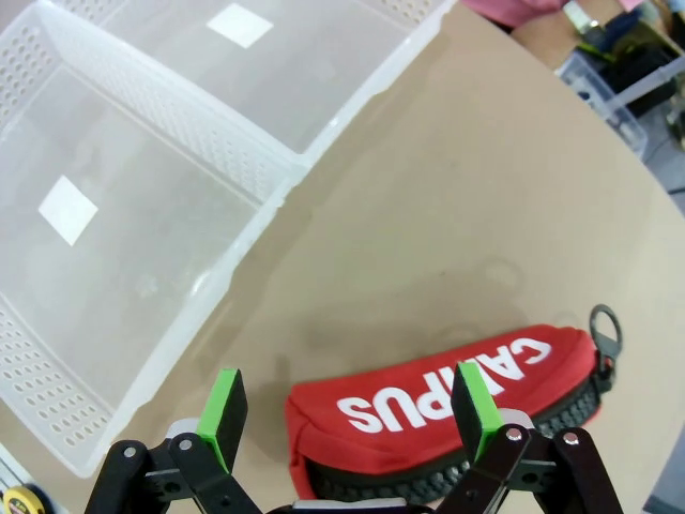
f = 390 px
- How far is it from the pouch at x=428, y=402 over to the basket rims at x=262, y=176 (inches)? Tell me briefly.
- Around 6.7 inches.
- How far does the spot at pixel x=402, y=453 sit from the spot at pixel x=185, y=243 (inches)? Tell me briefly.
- approx 7.6 inches
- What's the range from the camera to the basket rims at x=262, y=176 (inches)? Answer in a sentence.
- It's roughly 8.8 inches from the lens.
